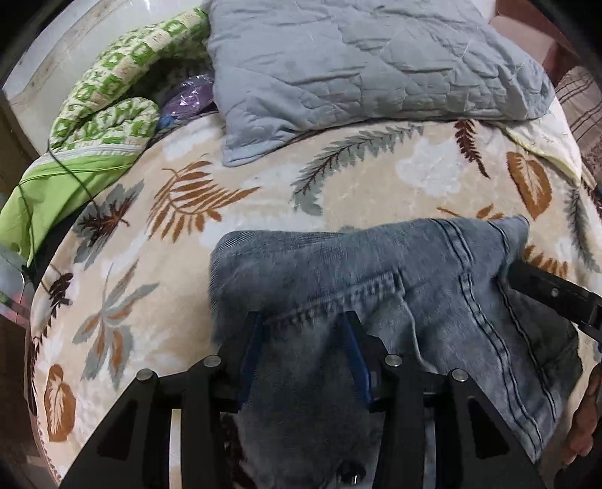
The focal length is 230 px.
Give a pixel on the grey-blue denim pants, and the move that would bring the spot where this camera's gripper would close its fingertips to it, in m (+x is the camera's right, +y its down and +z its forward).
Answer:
(377, 271), offset (0.042, -0.028, -0.009)

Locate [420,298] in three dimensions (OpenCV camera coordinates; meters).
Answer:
(0.068, 0.022, 0.116)

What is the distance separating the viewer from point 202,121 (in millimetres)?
332

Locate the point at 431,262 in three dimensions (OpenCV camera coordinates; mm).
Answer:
(76, 2, 119)

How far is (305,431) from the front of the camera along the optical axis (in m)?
0.093

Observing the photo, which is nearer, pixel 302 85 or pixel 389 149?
pixel 302 85

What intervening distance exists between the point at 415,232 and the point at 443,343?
6.8cm

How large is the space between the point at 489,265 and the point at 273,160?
252mm

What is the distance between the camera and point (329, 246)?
0.132m

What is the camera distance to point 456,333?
0.342 feet

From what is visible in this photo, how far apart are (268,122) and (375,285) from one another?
0.240 m

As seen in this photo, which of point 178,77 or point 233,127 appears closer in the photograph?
point 233,127

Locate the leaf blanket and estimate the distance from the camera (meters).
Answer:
(150,233), 0.234 meters

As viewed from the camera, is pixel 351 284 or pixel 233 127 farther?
pixel 233 127

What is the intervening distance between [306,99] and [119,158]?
12.15 inches

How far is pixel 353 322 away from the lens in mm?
106

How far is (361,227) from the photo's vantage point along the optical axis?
0.643 ft

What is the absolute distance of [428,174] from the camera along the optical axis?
216 mm

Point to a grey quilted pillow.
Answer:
[357, 56]

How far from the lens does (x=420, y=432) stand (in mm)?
45
